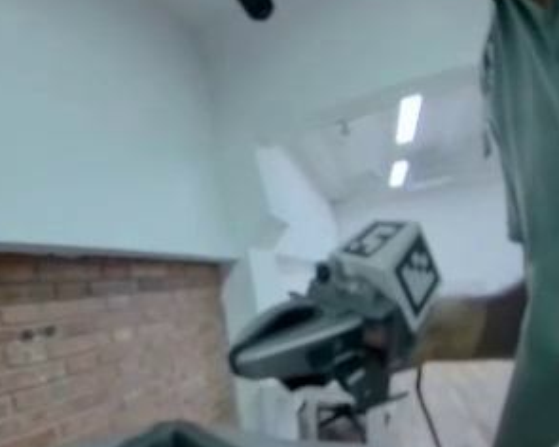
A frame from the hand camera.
what is distance of point (406, 294) to the camera
Give it in m. Answer: 0.24 m
Compare the depth of point (243, 146) and point (25, 120). Which is farther? Answer: point (243, 146)
Tell me the distance from the viewpoint to point (256, 241). Give it in m. Answer: 1.56 m
Tell me whether point (351, 209) is closer to the camera than point (387, 358). Answer yes or no. Answer: no
what depth is point (347, 182) at
Give it in m. Answer: 5.46 m
